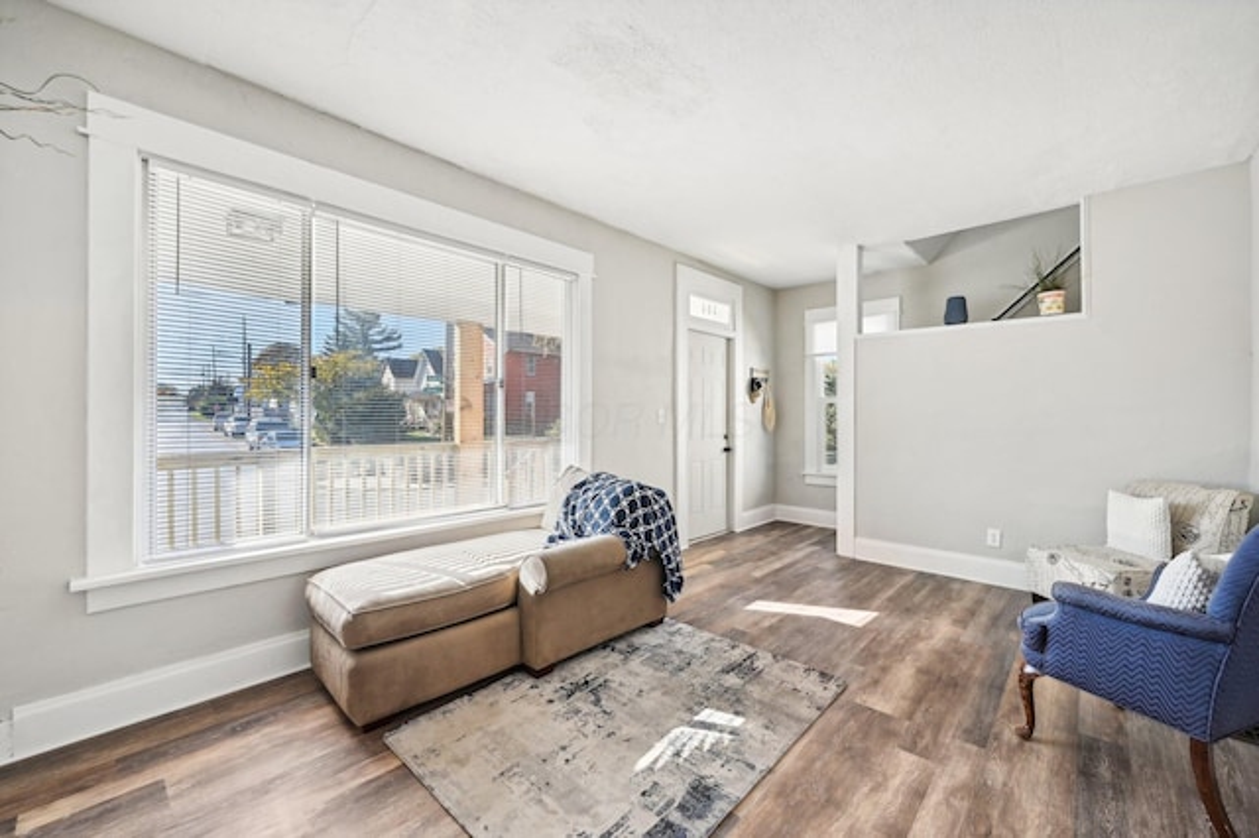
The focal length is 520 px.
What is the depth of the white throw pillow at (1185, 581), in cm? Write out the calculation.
Edge pixels: (1194, 551), (1167, 608)
Actual size ~ 19.9 cm
Size in the image = sqrt((1194 - 1167)**2 + (608 - 551)**2) = 63 px
Depth = focal length * actual size / size in the image = 520 * 19.9 / 63 = 164.3 cm
